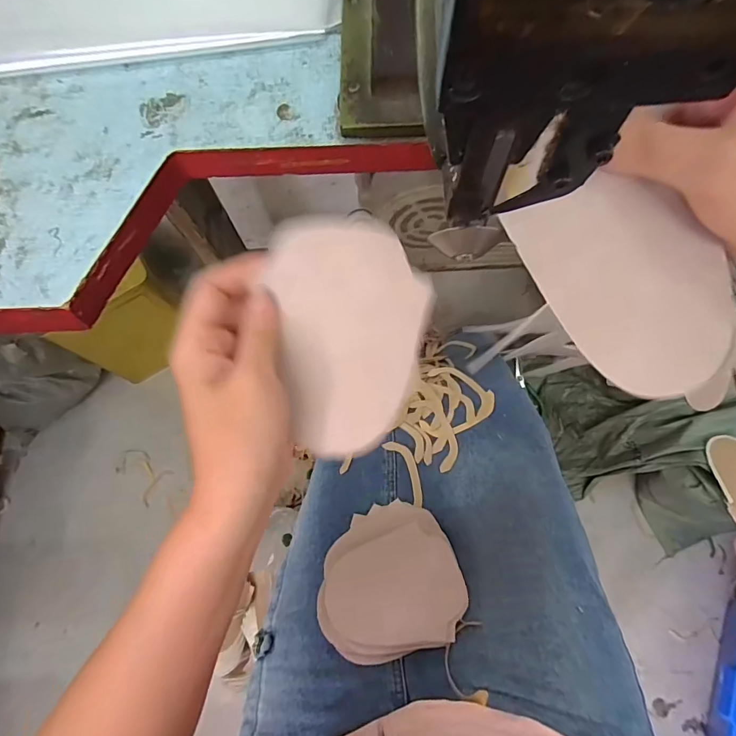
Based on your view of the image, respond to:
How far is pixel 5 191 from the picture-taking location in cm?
37.6

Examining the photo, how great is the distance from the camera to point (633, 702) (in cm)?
36.8

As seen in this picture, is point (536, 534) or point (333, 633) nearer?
point (333, 633)

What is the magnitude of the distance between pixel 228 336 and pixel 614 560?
1045mm

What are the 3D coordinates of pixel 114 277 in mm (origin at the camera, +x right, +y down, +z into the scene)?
(-225, -80, 380)

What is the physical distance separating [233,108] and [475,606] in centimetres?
51.4

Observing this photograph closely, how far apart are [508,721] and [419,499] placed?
0.192 m

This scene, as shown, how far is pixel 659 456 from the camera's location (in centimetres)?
85.8

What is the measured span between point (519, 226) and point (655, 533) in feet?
3.408

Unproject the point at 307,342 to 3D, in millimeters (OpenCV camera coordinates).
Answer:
(-33, -14, 233)

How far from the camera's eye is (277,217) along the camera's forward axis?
38.50 inches

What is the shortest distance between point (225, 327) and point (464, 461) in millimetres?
316

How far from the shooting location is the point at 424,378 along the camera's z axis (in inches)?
20.20

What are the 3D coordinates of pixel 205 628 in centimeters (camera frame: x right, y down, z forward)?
(-8.8, 14.2, 23.1)

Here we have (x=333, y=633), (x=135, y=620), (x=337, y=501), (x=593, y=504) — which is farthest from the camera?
(x=593, y=504)

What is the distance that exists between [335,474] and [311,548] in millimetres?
82

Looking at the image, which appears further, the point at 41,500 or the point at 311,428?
the point at 41,500

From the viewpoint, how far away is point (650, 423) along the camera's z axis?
2.887 ft

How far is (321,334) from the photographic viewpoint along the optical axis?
0.763ft

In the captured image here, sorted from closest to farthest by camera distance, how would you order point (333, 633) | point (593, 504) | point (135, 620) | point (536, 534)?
point (135, 620), point (333, 633), point (536, 534), point (593, 504)

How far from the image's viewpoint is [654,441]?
2.810 ft

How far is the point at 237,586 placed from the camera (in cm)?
23.5

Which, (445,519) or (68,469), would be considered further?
(68,469)
